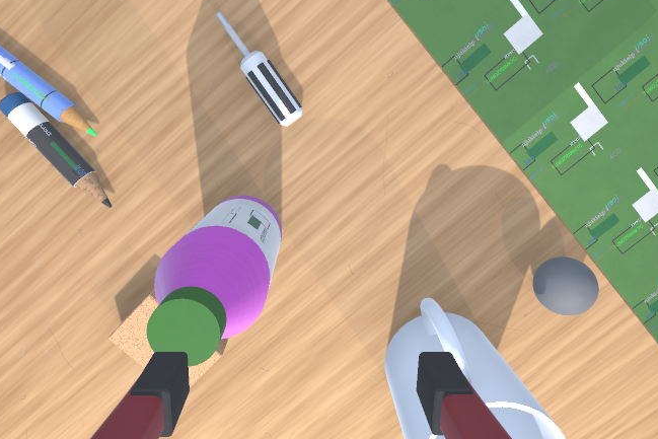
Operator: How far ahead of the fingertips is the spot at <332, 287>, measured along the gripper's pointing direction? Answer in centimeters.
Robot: Close to 20.4 centimeters.
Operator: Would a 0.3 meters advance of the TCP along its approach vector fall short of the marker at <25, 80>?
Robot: No
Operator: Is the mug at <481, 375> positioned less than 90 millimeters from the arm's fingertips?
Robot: No
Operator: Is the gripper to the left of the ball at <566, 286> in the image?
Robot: Yes
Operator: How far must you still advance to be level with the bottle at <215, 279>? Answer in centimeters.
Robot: Approximately 7.2 centimeters.
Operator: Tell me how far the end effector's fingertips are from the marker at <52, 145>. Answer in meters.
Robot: The gap is 0.266 meters.
